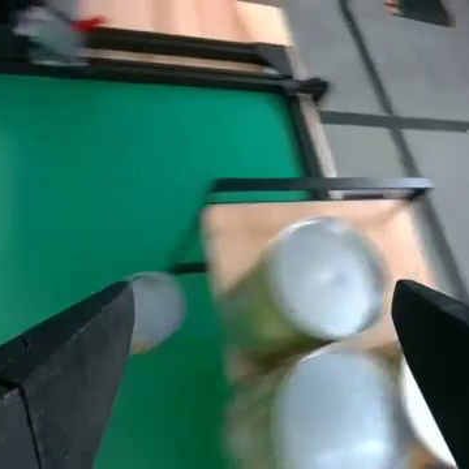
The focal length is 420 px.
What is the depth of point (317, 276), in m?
0.225
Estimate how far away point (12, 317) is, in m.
0.388
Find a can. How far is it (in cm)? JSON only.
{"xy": [302, 304], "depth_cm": 21.6}
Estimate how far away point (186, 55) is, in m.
0.578
